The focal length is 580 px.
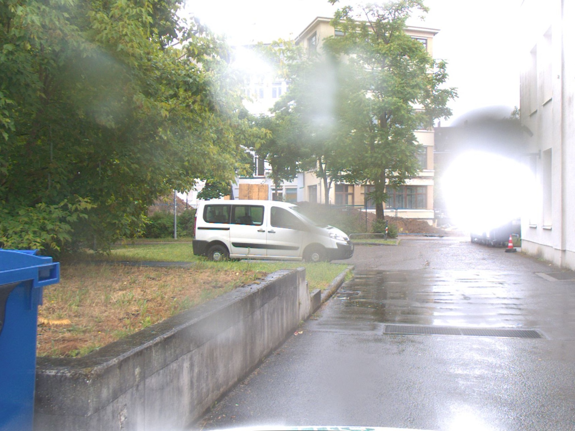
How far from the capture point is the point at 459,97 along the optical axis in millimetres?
33817

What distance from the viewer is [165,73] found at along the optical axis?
725 cm

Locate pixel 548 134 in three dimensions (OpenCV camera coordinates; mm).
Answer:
(7923, -2356, 17467)

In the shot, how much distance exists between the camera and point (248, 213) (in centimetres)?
1891

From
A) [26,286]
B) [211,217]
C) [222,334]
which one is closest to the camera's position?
[26,286]

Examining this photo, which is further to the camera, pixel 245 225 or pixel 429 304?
pixel 245 225

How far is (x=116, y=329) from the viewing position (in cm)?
390

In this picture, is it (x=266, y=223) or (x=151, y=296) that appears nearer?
(x=151, y=296)

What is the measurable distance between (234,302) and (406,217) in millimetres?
59979

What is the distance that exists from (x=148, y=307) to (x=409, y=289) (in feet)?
27.8

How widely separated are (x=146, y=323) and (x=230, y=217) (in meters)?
13.4

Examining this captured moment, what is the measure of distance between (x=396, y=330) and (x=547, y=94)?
13066 mm

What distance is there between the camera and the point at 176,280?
6.55 metres

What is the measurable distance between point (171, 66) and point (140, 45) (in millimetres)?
2863

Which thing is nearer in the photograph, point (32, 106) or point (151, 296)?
point (151, 296)

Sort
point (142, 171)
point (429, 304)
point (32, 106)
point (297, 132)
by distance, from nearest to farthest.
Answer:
1. point (32, 106)
2. point (142, 171)
3. point (429, 304)
4. point (297, 132)

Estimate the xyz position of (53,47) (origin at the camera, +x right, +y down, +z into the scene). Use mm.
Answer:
(-2198, -1505, 5475)

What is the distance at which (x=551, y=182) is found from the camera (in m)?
17.9

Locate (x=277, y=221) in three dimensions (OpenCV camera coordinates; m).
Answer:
(-0.30, 0.17, 17.05)

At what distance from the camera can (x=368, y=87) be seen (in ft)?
108

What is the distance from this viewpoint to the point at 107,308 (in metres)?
4.60

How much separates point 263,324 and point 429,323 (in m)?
3.35

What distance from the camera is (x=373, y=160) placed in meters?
31.6
